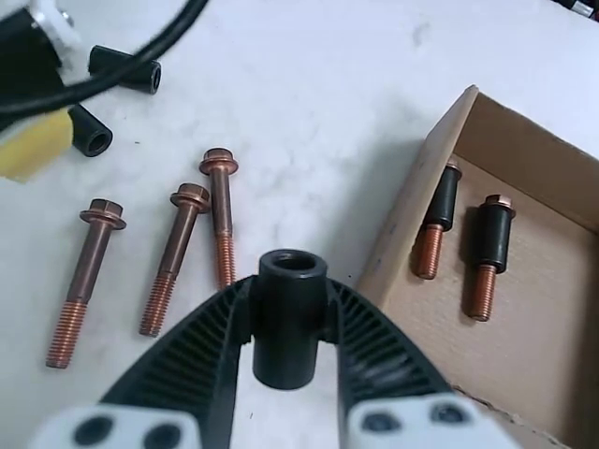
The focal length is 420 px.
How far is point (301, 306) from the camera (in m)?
0.117
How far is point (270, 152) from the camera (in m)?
0.246
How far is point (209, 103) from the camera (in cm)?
24.9
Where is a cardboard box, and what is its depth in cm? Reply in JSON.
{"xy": [421, 196], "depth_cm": 20.5}
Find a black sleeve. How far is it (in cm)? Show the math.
Pixel: (291, 323)
Edges: (285, 389), (290, 250)
Span in pixels = √((290 − 285)² + (389 − 250)²) = 139 px
Actual span ≈ 4.2 cm
Depth = focal length × actual span / span in pixels = 420 × 4.2 / 139 = 12.7 cm
